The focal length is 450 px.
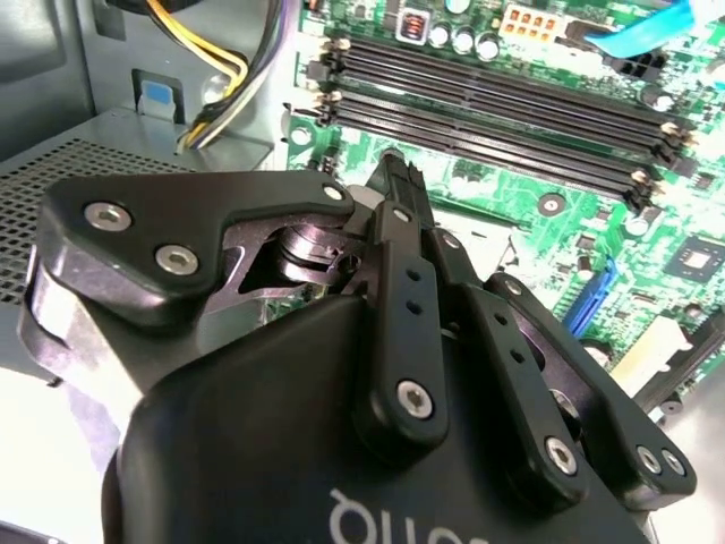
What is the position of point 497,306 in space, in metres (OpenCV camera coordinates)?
(0.033, 0.009, 0.107)

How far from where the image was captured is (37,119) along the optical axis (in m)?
0.205

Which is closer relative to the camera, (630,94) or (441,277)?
(441,277)

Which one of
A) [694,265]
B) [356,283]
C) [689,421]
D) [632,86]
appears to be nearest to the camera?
[356,283]

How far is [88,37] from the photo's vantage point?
20.8 centimetres

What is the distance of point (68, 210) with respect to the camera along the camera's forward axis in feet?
0.230

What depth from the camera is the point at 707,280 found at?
20.8cm

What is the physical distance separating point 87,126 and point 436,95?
0.525 ft

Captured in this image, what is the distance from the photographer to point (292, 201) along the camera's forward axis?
10.7 cm

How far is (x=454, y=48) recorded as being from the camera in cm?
16.3

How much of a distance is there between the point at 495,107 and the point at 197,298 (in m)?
0.149

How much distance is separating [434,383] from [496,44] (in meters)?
0.135

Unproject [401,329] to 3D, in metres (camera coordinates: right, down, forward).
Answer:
(0.008, 0.011, 0.082)

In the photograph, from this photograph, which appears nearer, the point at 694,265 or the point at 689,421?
the point at 694,265

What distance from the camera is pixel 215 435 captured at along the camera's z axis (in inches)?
2.27

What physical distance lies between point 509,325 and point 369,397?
4.7cm

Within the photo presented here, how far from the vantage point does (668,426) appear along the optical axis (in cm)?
27.2

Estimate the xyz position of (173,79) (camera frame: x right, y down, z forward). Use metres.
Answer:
(-0.090, -0.092, 0.215)

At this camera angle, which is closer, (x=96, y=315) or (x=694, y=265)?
(x=96, y=315)

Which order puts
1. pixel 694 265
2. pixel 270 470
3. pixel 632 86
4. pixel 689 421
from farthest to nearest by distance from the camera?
1. pixel 689 421
2. pixel 694 265
3. pixel 632 86
4. pixel 270 470

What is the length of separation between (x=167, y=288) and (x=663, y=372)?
0.259 meters

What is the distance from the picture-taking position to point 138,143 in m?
0.203

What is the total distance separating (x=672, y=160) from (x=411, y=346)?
0.146 metres
